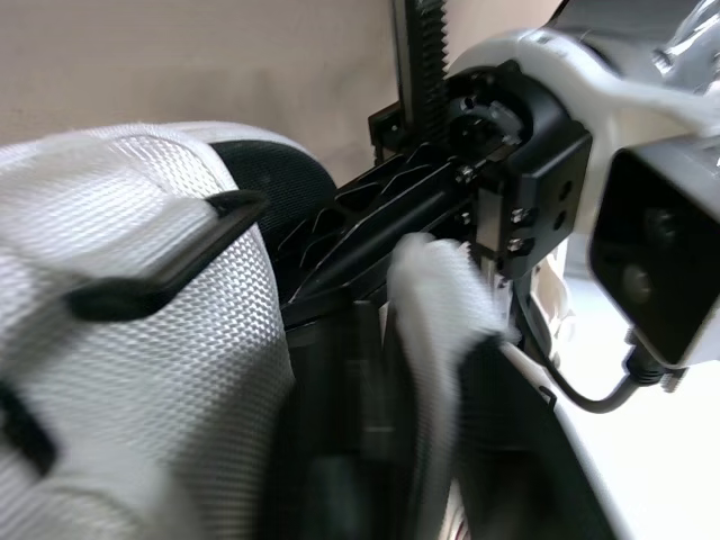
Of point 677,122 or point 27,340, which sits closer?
point 27,340

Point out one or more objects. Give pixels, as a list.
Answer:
- white woven strap (433, 286)

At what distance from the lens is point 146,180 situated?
7.0 centimetres

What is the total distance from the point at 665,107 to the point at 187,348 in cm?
11.2

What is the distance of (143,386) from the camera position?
0.201 feet

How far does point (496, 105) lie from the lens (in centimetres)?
11.6

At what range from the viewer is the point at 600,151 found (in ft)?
0.36

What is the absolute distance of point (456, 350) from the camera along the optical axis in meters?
0.07

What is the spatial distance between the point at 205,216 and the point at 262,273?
13mm

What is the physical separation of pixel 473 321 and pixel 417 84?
0.229 feet

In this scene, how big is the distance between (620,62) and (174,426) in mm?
140

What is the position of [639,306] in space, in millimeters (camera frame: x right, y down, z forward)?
(65, 8, 101)

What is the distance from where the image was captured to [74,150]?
7.0cm

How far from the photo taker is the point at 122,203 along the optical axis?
0.217 feet

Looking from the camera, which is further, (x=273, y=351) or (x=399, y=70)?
(x=399, y=70)

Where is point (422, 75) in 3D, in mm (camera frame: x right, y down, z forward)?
(15, -49, 110)

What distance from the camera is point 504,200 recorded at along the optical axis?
0.11 metres

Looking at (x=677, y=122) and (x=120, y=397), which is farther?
(x=677, y=122)
